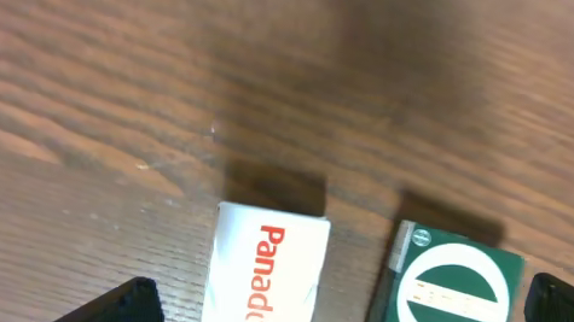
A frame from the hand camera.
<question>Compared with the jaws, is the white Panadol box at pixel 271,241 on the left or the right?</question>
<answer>Left.</answer>
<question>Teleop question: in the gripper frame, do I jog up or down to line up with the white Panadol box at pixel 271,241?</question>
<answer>Down.</answer>
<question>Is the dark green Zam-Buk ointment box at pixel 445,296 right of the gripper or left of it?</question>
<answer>Right.</answer>
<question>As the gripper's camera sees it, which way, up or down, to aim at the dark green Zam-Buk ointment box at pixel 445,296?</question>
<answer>Down.</answer>
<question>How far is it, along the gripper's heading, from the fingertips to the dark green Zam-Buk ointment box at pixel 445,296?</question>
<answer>6.8 cm.</answer>
